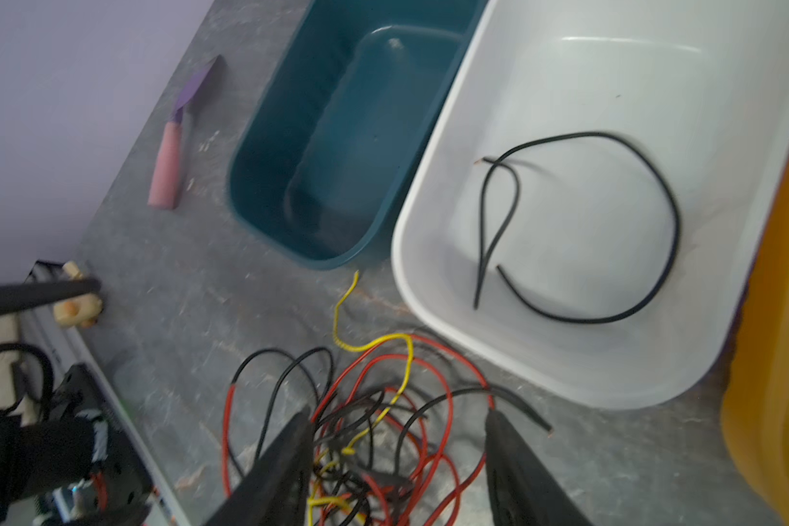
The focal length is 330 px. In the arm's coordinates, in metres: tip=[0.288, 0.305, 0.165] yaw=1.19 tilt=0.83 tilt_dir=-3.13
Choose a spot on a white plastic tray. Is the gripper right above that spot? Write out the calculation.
White plastic tray: pixel (674, 57)
Where the gripper would land: (477, 380)
Gap right in the picture: about 0.148 m
Gap up in the picture: about 0.197 m
Picture right, in the arm's axes = (cos(yaw), sin(yaw)) = (cos(1.19), sin(1.19)) = (0.372, 0.928)
Picture up, in the arm's axes = (-sin(yaw), cos(yaw)) = (-0.928, 0.372)
Move = gap right * picture right + gap up * picture up = 0.148 * (0.372, 0.928) + 0.197 * (-0.928, 0.372) = (-0.128, 0.211) m
New position = tip + move = (0.288, 0.305) + (-0.128, 0.211) = (0.160, 0.516) m
Length of the move = sqrt((-0.128)^2 + 0.211^2) = 0.247 m
Lined up (within 0.02 m)? 0.247 >= 0.02, so no
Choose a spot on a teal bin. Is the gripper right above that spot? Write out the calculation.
Teal bin: pixel (329, 152)
Where the gripper would land: (477, 380)
Gap right in the picture: about -0.130 m
Gap up in the picture: about 0.197 m
Picture right, in the arm's axes = (cos(yaw), sin(yaw)) = (cos(1.19), sin(1.19)) = (0.372, 0.928)
Picture up, in the arm's axes = (-sin(yaw), cos(yaw)) = (-0.928, 0.372)
Move = gap right * picture right + gap up * picture up = -0.130 * (0.372, 0.928) + 0.197 * (-0.928, 0.372) = (-0.231, -0.047) m
New position = tip + move = (0.288, 0.305) + (-0.231, -0.047) = (0.057, 0.258) m
Length of the move = sqrt((-0.231)^2 + (-0.047)^2) = 0.236 m
Lined up (within 0.02 m)? 0.236 >= 0.02, so no
